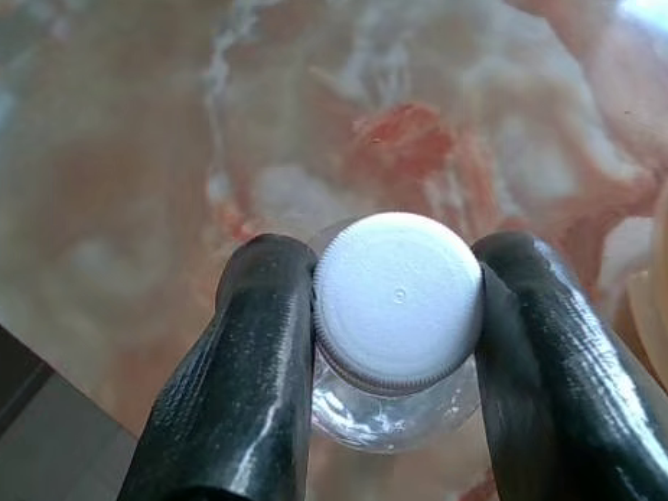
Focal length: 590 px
> What distance separates the white cap at x=397, y=299 from the camera, in millimeters? Return JSON.
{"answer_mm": 92}
> the depth at the spot at x=450, y=296, in millimeters? Return JSON.
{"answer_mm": 92}
> Let me know how far beyond the spot at x=641, y=78 the spot at x=32, y=2 sits along the viewing direction. Measure in millimeters. Return JSON.
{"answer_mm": 62}
> Is the spot at x=491, y=432 more in the foreground than the spot at x=16, y=331? Return JSON.
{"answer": true}
> How far is it from the white cap at x=397, y=299 over to the spot at x=16, y=331, in millimeters? Return JSON.
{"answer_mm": 203}
